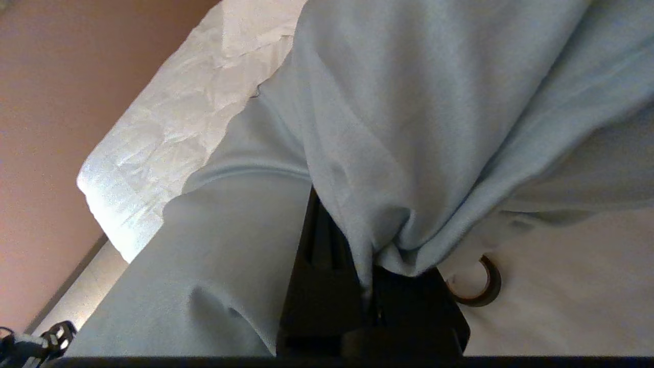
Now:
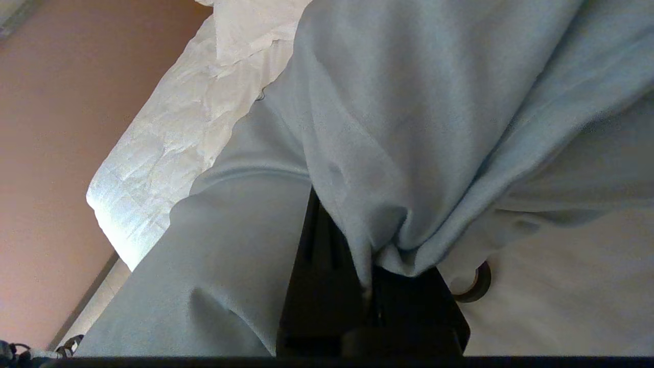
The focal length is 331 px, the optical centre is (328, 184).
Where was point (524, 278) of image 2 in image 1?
[534, 285]
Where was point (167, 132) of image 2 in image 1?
[167, 120]
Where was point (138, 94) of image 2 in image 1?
[136, 79]
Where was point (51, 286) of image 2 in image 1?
[32, 270]
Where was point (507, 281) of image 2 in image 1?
[516, 286]
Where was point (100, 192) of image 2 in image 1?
[93, 176]
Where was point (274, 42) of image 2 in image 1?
[283, 37]
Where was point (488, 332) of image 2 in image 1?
[496, 337]
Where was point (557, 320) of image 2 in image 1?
[565, 327]
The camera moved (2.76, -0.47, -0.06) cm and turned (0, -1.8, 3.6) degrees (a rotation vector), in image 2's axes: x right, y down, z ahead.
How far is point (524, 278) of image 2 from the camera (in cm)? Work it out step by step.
In image 1: (534, 285)
Lens distortion: small
Without the rotation = (534, 285) rotated by (0, 1.8, -3.6) degrees = (555, 273)
Parallax in x = 555 - 524 = 31 px
Pixels from centre = 555 - 328 = 227 px
Depth = (focal length * move right - pixels from centre * move ahead) / parallax = (331 * 2.76 - 227 * (-0.06)) / 31 = (913.56 - (-13.62)) / 31 = 927.18 / 31 = 29.9 cm
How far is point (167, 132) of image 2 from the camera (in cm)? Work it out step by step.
In image 1: (167, 120)
Lens distortion: small
Without the rotation = (167, 120) rotated by (0, 1.8, -3.6) degrees = (176, 131)
Parallax in x = 176 - 167 = 9 px, too small to triangulate
Estimated depth ≈ 102.8 cm
